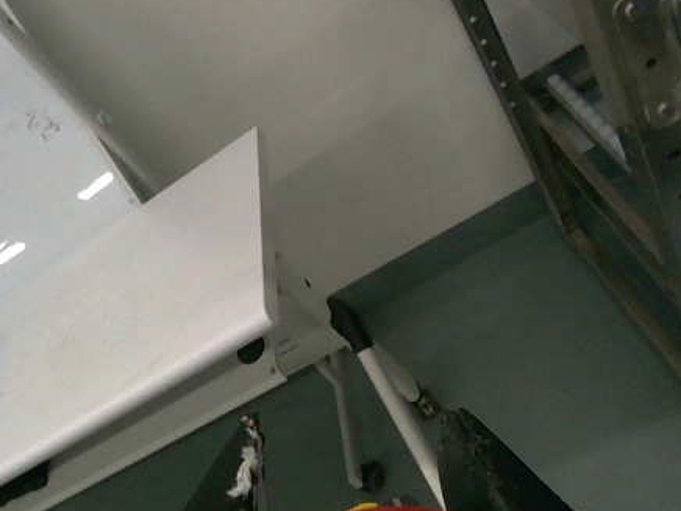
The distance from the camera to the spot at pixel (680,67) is fifty-four centimetres.
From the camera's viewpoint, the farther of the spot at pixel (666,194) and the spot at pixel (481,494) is the spot at pixel (666,194).
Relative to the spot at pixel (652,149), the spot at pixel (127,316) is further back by nineteen centimetres.
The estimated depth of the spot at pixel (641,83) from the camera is fifty-five centimetres.
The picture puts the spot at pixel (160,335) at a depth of seventy centimetres.
